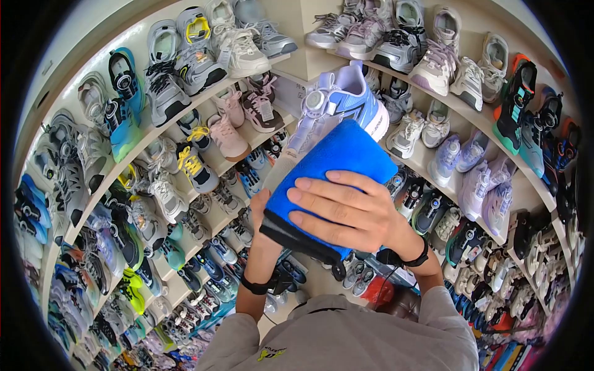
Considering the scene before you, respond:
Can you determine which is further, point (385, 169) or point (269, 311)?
point (269, 311)

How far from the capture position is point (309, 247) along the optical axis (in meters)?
0.183

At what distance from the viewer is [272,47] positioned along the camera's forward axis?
39.3 cm

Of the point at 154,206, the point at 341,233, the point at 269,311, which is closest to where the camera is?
the point at 341,233

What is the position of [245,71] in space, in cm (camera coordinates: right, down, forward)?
(-13.1, -27.6, 36.7)

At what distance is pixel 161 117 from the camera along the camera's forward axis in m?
0.288

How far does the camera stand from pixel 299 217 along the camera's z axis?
185 millimetres

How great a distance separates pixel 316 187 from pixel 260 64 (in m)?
0.351

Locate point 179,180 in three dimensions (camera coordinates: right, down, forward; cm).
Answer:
(-44.8, -3.7, 59.5)

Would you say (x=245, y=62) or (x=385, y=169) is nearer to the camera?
(x=385, y=169)

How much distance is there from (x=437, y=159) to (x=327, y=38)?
1.738ft

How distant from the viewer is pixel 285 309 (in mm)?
1270

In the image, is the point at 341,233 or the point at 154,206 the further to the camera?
the point at 154,206

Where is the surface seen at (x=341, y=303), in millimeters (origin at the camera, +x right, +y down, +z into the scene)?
(123, 347, 503)

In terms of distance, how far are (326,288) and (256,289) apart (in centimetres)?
126.9

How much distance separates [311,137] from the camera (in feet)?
0.750

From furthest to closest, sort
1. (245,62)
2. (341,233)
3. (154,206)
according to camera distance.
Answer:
1. (154,206)
2. (245,62)
3. (341,233)

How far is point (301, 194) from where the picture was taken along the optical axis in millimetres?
187

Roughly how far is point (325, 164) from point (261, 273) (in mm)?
266

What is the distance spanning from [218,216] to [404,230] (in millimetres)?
759

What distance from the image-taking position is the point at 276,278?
1.220 feet

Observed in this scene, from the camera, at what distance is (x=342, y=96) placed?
8.34 inches

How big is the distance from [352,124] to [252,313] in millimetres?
438
